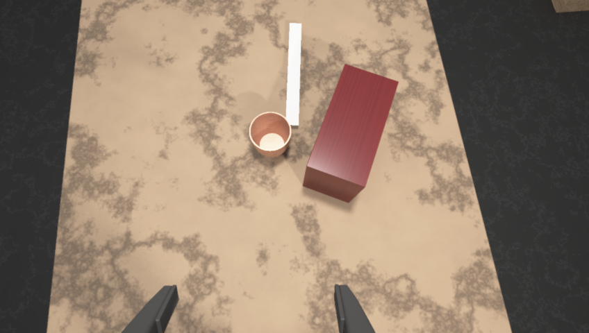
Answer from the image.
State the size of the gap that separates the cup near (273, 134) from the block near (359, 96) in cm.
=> 3.1 cm
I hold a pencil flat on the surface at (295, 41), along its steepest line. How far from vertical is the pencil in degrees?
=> 90 deg
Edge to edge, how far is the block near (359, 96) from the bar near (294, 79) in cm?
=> 3.2 cm
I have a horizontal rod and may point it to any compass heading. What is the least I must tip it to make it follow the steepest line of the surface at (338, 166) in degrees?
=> 0 deg
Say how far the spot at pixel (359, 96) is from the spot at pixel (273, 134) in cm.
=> 13.0 cm
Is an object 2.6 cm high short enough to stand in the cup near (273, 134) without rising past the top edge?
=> Yes
